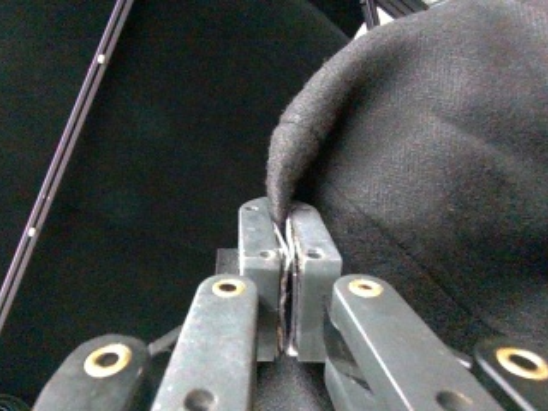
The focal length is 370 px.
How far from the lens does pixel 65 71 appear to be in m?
1.003

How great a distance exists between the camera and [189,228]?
4.176 feet

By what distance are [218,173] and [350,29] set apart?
882 millimetres

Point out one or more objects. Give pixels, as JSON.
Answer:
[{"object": "hat", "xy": [461, 154]}]

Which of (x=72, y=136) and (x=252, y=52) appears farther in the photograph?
(x=252, y=52)

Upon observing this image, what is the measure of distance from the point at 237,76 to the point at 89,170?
0.575 m

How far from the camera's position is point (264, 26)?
1.282 metres

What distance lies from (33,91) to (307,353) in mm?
1170

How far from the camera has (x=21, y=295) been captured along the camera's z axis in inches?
41.53

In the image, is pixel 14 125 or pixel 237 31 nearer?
pixel 14 125

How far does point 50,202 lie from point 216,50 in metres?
0.708

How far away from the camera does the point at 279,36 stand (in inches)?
51.82

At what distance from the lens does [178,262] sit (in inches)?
50.23

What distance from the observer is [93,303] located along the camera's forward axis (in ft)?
3.813

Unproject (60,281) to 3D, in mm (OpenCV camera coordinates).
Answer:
(-664, 237, 1102)

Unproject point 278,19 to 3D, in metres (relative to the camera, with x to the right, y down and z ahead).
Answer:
(0.012, -0.651, 1.305)

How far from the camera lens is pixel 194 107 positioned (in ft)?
3.975
